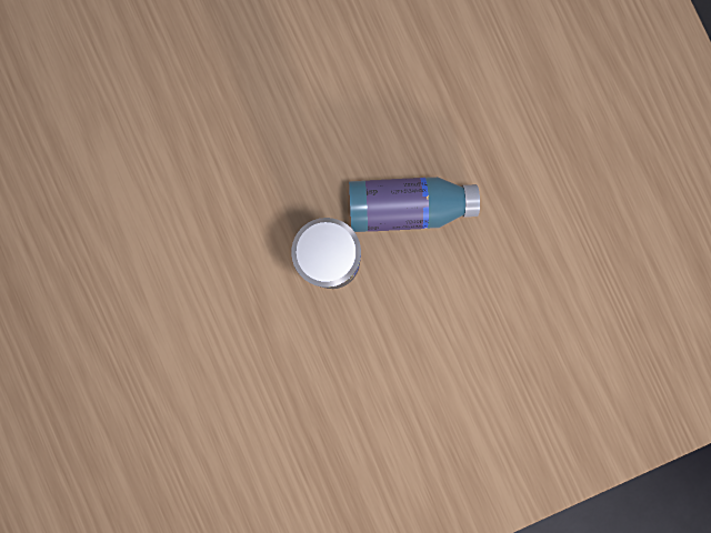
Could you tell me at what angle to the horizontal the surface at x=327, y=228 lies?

2 degrees

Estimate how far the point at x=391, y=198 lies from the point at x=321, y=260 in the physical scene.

4.7 in

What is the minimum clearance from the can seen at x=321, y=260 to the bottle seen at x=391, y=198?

0.2 in

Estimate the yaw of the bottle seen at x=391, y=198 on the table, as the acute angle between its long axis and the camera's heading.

87 degrees

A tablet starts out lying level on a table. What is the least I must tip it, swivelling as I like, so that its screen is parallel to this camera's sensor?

3 degrees

